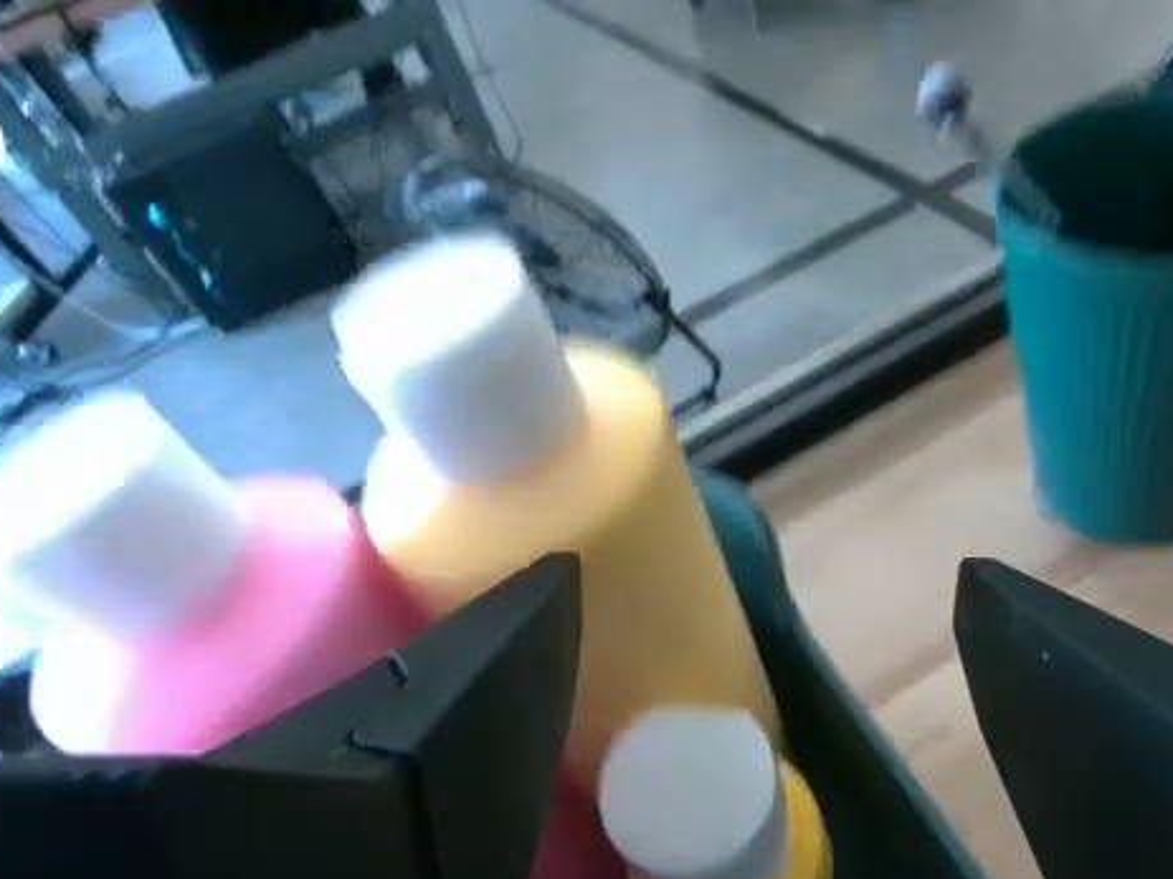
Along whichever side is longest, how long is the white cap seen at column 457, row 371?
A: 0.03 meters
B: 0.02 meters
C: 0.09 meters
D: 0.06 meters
A
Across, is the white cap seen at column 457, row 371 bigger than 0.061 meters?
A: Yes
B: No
B
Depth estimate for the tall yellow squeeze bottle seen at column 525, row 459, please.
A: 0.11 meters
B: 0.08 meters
A
